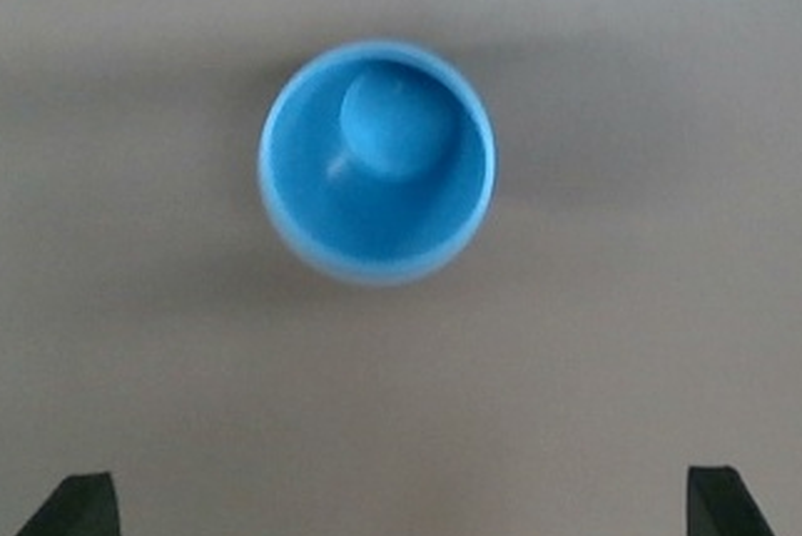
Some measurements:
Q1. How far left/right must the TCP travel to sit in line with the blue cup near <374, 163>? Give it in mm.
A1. left by 29 mm

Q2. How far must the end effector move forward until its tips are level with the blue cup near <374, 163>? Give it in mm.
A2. around 281 mm

